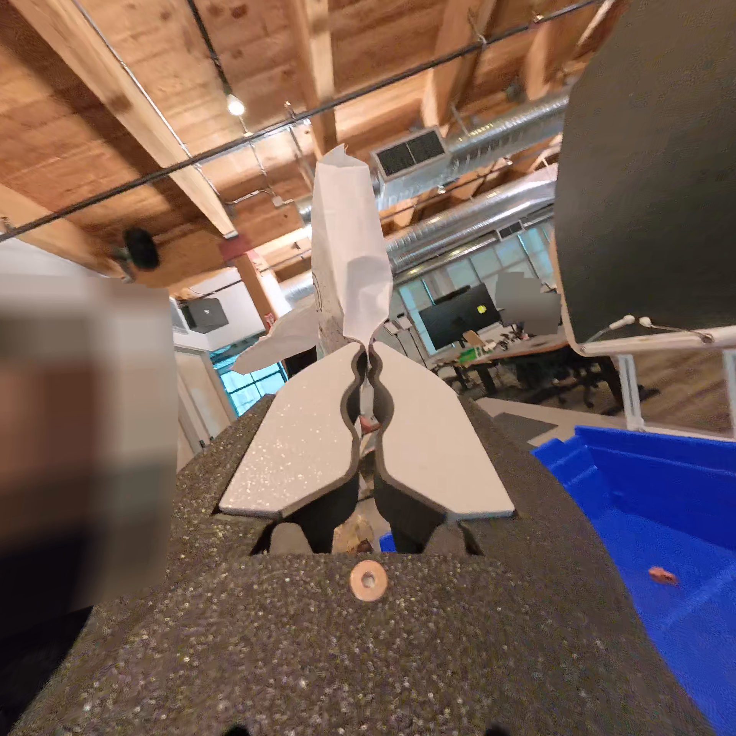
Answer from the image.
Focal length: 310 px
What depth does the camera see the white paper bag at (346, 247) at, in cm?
The white paper bag at (346, 247) sits about 12.6cm away.

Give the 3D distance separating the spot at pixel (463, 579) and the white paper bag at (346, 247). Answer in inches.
roughly 4.6in

